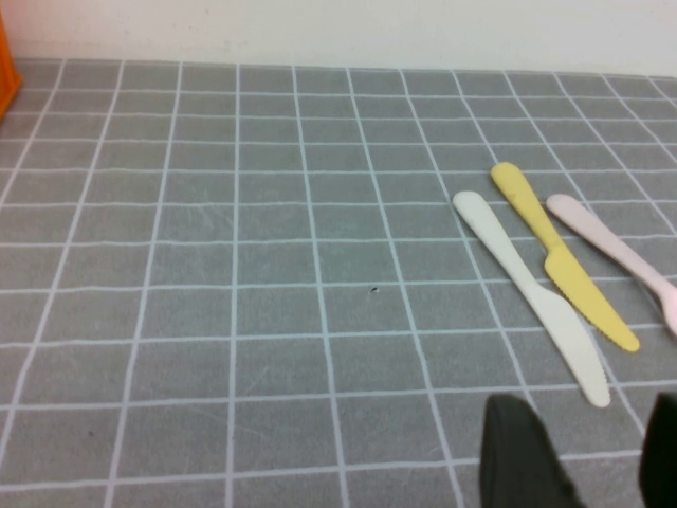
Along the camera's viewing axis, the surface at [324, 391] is 31 cm out.
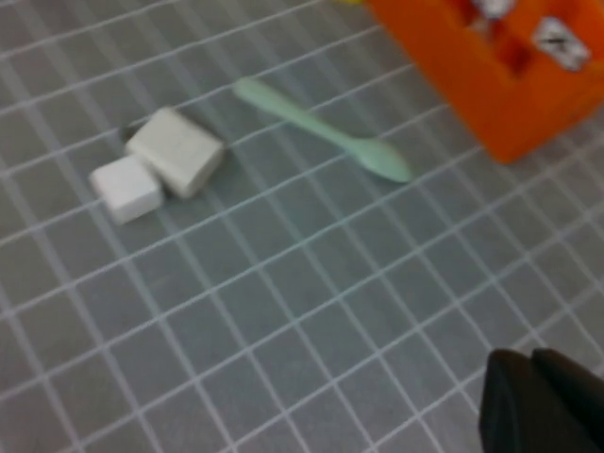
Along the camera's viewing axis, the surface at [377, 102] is 49 cm out.
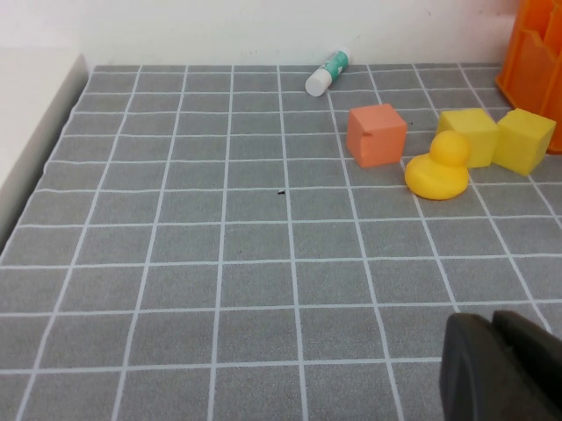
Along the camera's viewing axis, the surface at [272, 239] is 38 cm out.
